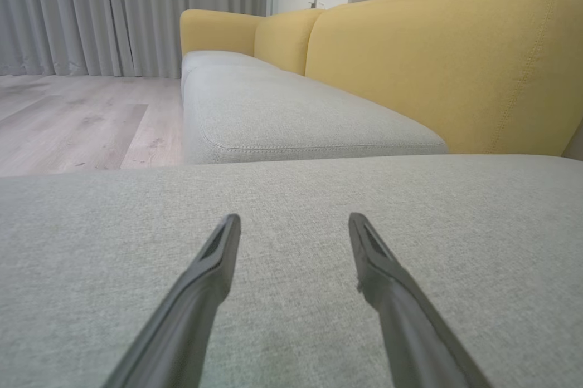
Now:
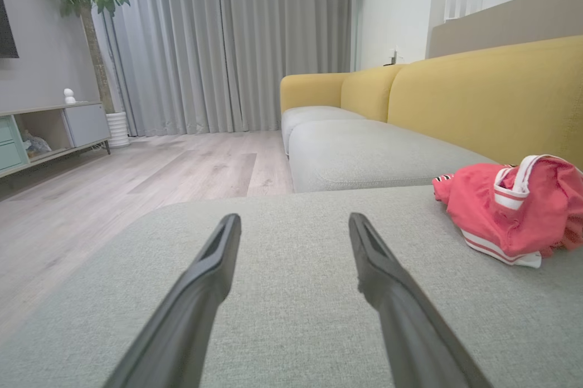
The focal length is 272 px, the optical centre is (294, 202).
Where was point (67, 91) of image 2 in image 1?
out of view
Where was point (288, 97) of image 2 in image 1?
[189, 37]
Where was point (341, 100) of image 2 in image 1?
[254, 48]
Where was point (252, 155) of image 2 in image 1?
[141, 106]
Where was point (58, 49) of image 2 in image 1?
out of view
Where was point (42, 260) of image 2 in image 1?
out of view
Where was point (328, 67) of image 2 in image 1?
[240, 7]
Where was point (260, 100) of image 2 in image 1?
[156, 39]
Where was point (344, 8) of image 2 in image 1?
out of view
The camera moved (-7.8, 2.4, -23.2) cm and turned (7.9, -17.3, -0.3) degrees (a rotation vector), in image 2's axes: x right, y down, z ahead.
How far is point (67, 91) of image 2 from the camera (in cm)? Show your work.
Same point in image 1: out of view, so can't triangulate
Depth by eye ~ 242.1 cm
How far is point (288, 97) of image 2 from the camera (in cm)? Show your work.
Same point in image 1: (189, 37)
Lens distortion: small
With the camera's turn undone = (189, 37) rotated by (-7.9, 17.3, 0.3) degrees = (280, 93)
Disparity in x = 280 - 288 = -8 px, too small to triangulate
Depth by eye ~ 288.8 cm
